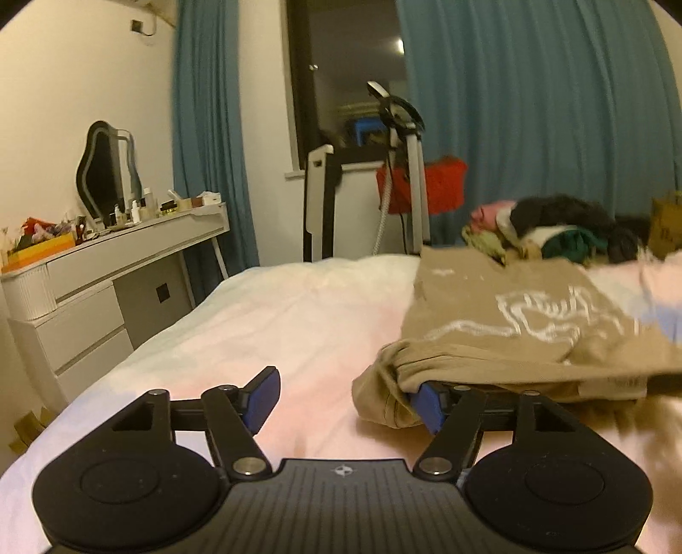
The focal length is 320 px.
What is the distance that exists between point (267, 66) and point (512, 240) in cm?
162.3

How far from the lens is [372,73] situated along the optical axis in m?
1.461

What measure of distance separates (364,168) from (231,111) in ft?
2.790

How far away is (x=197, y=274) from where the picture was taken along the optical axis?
1.809 metres

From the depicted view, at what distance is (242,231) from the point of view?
1748 millimetres

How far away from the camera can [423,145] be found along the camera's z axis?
1.353 meters

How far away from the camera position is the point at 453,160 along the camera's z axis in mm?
1046

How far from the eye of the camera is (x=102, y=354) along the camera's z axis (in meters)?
0.825

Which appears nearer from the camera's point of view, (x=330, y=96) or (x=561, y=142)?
(x=561, y=142)

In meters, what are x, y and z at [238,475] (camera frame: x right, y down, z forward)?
(-0.022, 0.038, 0.056)

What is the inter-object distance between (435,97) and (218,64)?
1.277 meters

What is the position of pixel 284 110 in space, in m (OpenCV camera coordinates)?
(-0.334, -1.038, 1.542)

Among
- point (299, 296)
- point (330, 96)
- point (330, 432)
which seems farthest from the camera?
point (330, 96)

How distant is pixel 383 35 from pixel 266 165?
105.4 cm

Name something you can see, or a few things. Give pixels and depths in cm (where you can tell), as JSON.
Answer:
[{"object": "tan sweatshirt", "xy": [512, 337]}, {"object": "grey dresser", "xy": [107, 290], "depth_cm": 85.6}]

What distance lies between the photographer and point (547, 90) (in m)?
1.075

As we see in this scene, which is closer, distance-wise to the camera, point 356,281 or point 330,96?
point 356,281

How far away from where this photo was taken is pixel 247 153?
5.480ft
